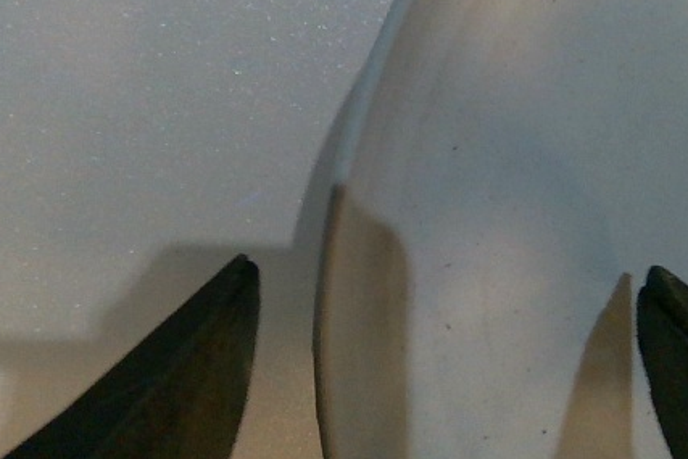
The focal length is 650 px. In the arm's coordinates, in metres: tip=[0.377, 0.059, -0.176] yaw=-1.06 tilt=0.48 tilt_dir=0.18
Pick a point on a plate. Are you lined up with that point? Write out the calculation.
Plate: pixel (629, 44)
Going straight down, the gripper lands at: (441, 283)
Error right in the picture ≈ 0.030 m
Error up in the picture ≈ 0.038 m
Picture right, in the arm's axes = (cos(yaw), sin(yaw)) = (cos(-1.06), sin(-1.06)) = (0.489, -0.872)
Picture up, in the arm's axes = (-sin(yaw), cos(yaw)) = (0.872, 0.489)
Move = error right × picture right + error up × picture up = 0.030 × (0.489, -0.872) + 0.038 × (0.872, 0.489) = (0.048, -0.008) m
New position = tip + move = (0.377, 0.059) + (0.048, -0.008) = (0.425, 0.051) m
Distance to move = √(0.048² + (-0.008)²) = 0.049 m
Lined up (within 0.02 m)? 0.049 ≥ 0.02, so no
